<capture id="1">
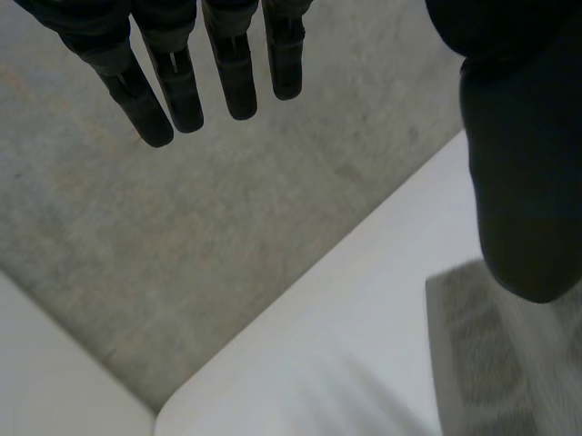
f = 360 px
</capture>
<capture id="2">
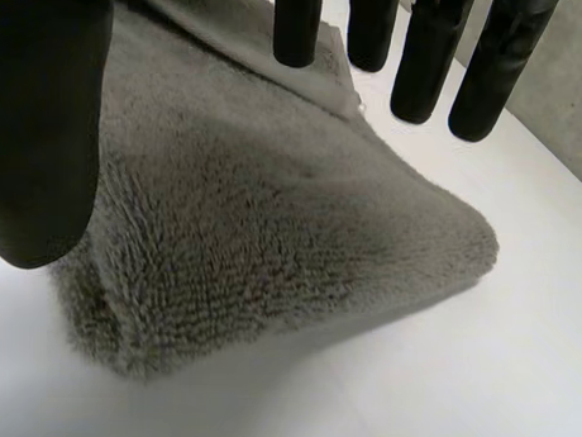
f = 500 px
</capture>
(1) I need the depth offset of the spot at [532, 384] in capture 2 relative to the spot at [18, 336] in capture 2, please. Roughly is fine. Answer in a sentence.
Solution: Behind the spot at [18, 336] in capture 2, at a greater camera distance, sits the spot at [532, 384] in capture 2, by 12 centimeters.
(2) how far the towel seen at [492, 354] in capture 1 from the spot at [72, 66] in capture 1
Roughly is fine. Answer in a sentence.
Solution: The Euclidean distance from the towel seen at [492, 354] in capture 1 to the spot at [72, 66] in capture 1 measures 73 centimeters.
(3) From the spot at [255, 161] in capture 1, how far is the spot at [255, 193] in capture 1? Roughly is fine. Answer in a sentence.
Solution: Between the spot at [255, 161] in capture 1 and the spot at [255, 193] in capture 1, the distance is 6 centimeters.
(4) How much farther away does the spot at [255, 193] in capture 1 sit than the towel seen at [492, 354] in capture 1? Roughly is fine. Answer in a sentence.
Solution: Taking the towel seen at [492, 354] in capture 1 as the reference, the spot at [255, 193] in capture 1 is farther away by 41 centimeters.
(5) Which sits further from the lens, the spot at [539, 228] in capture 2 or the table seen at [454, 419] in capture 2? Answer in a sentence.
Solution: Of the table seen at [454, 419] in capture 2 and the spot at [539, 228] in capture 2, the camera is farther from the spot at [539, 228] in capture 2.
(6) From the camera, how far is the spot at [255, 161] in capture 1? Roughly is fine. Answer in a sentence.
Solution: Measured from the camera, the spot at [255, 161] in capture 1 is 70 centimeters away.
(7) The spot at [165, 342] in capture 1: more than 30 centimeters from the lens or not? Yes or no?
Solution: yes
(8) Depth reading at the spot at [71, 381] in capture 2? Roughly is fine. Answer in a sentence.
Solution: Seen from the camera, the spot at [71, 381] in capture 2 lies at a depth of 14 centimeters.
